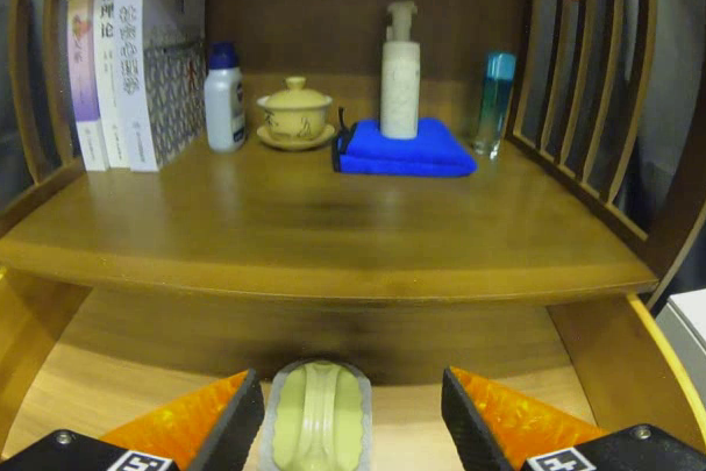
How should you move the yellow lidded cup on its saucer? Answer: Keep it level and support it from the saucer so the loose lid doesn't slide off.
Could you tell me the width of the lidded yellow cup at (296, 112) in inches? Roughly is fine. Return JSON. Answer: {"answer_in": 3}
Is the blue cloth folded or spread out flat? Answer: Folded
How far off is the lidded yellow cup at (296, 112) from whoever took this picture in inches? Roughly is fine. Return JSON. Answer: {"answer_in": 15}
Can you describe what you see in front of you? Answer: A wooden shelf holds books, bottles, a lidded cup and a blue cloth, above an open drawer with a pale yellow-green handled object inside, between your orange-and-black gripper fingers.
